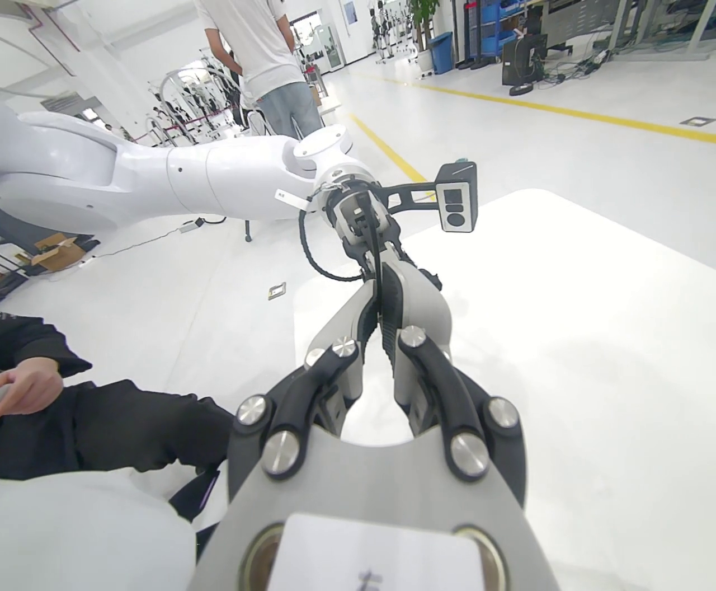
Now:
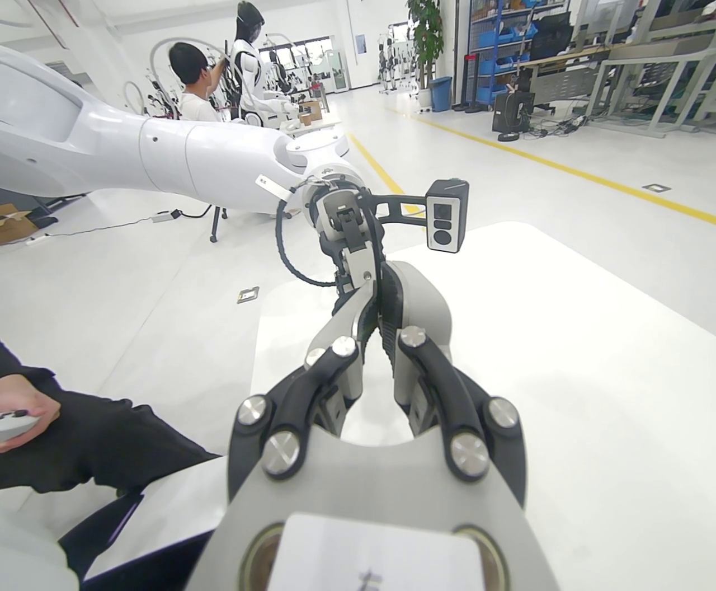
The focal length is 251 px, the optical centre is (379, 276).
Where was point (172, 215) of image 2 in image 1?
[196, 223]
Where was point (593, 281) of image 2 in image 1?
[617, 242]
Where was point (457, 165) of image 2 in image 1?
[467, 132]
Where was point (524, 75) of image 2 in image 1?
[533, 14]
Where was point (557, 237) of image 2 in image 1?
[584, 194]
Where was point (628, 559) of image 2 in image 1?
[654, 499]
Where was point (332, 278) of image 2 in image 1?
[357, 274]
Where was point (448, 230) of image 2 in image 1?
[461, 213]
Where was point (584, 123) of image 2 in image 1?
[608, 59]
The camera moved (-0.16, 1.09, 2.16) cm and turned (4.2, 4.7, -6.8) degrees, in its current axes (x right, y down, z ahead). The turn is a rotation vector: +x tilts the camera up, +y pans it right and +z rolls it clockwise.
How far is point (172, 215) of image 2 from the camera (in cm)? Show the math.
Match in image 1: (196, 223)
Lens distortion: small
Without the rotation = (196, 223) rotated by (-4.2, -4.7, 6.8) degrees = (173, 216)
Shift in x = 173 - 172 = 1 px, too small to triangulate
Depth by eye ≈ 284.3 cm
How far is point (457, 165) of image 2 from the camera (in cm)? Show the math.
Match in image 1: (467, 132)
Lens distortion: small
Without the rotation = (467, 132) rotated by (-4.2, -4.7, 6.8) degrees = (456, 168)
Shift in y = 168 - 165 = 3 px, too small to triangulate
Depth by eye ≈ 269.6 cm
